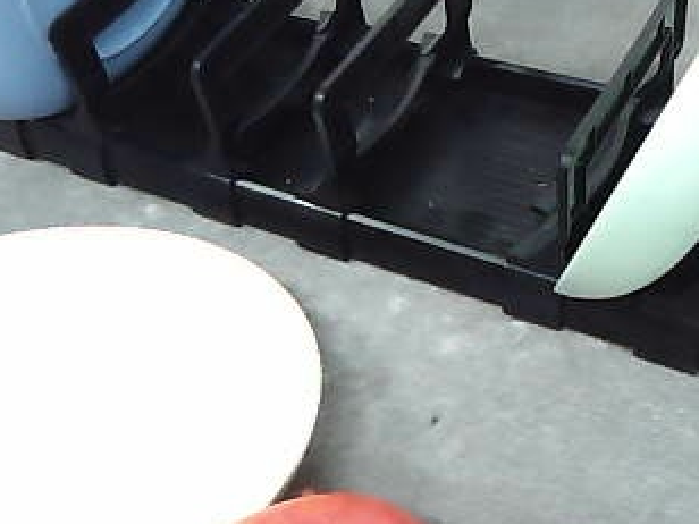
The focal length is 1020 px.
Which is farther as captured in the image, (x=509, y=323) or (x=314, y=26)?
(x=314, y=26)

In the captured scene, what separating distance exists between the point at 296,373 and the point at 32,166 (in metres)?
0.20

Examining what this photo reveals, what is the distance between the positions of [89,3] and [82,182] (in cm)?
8.4

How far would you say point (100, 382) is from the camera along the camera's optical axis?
1.294 feet

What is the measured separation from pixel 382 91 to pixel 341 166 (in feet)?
0.20

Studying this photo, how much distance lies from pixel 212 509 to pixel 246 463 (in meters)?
0.02

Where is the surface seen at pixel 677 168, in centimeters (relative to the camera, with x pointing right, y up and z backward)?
(7.8, 2.3, -24.2)

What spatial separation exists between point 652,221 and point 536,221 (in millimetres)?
138

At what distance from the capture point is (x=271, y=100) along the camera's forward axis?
1.452ft

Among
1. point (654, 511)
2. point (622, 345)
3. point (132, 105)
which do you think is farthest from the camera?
point (132, 105)

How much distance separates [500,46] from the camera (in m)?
0.48

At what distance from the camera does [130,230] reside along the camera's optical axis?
425mm

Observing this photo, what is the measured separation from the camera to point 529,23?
0.49 meters

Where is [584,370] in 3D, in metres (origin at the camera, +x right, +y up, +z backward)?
(0.082, -0.038, -0.349)

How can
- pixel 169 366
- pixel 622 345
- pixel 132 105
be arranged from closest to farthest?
1. pixel 622 345
2. pixel 169 366
3. pixel 132 105

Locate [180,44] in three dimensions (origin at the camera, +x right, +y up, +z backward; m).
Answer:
(-0.076, 0.099, -0.494)

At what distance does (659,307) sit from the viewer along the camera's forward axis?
331 mm

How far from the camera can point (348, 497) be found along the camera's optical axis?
0.27 meters

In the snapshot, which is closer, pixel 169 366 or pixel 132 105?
pixel 169 366

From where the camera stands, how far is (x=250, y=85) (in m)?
0.46

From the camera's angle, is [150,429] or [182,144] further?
[182,144]

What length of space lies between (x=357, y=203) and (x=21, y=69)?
139 millimetres

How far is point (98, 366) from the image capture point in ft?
1.31
